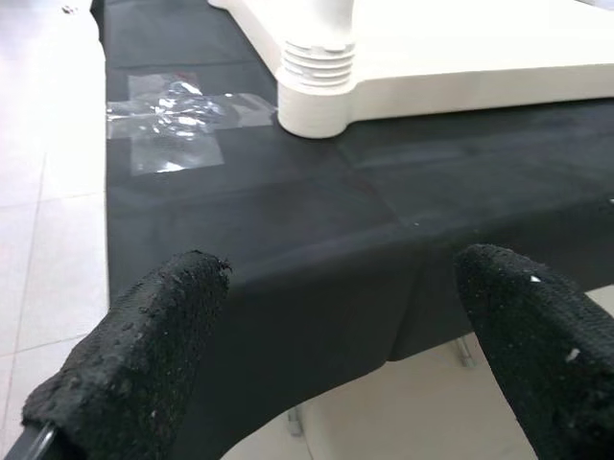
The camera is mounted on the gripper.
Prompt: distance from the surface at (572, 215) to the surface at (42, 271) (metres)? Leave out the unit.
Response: 1.292

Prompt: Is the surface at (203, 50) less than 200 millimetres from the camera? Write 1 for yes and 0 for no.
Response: 0

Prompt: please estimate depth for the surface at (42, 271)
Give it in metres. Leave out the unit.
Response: 1.129

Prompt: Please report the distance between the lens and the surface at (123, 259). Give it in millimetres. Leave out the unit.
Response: 182

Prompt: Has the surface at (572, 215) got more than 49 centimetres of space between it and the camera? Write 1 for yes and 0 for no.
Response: 0

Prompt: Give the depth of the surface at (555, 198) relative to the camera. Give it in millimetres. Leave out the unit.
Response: 242

